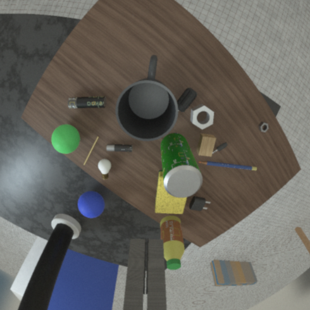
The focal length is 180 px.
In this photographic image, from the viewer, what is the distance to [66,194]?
1.363 feet

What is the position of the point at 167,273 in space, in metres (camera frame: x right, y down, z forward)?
(0.179, 1.480, 1.935)

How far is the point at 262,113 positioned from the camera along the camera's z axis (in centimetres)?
32.5

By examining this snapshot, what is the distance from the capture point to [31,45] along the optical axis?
25.7cm

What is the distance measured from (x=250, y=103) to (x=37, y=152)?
0.479 m

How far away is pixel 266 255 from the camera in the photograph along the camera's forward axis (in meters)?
1.889

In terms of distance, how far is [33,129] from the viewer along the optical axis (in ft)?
1.108

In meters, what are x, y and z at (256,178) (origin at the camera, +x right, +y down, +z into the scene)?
(0.250, 0.056, 0.394)

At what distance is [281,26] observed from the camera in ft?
2.626

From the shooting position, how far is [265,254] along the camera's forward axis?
6.130ft

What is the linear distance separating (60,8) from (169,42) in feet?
3.521

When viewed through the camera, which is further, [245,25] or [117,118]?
[245,25]

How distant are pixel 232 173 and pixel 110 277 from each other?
135.7 cm

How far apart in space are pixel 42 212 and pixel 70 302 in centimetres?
100.2

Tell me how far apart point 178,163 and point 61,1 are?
126.8cm

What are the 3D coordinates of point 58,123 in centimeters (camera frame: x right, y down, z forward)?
(-19.8, -6.5, 33.2)

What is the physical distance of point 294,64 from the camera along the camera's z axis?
2.994 ft

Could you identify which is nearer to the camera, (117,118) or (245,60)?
(117,118)

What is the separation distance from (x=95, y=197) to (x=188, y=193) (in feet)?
0.727

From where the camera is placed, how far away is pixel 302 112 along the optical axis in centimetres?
106.3
